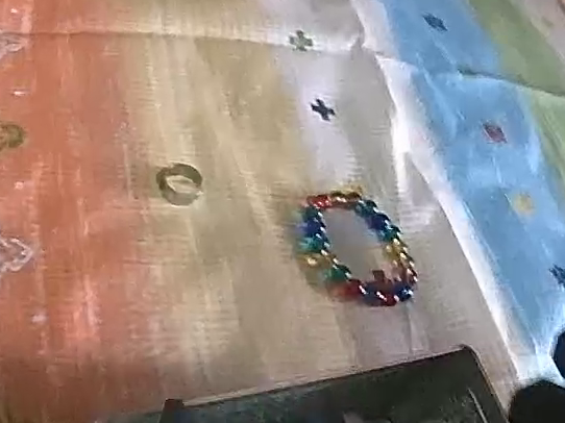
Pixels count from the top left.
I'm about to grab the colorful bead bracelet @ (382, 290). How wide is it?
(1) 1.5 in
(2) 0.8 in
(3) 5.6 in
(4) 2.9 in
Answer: (4)
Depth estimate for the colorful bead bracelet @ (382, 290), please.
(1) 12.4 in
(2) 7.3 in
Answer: (1)
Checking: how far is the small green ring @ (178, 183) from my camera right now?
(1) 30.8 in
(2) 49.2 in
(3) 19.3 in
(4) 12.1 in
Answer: (4)
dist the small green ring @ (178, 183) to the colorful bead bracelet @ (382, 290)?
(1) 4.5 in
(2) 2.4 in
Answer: (1)
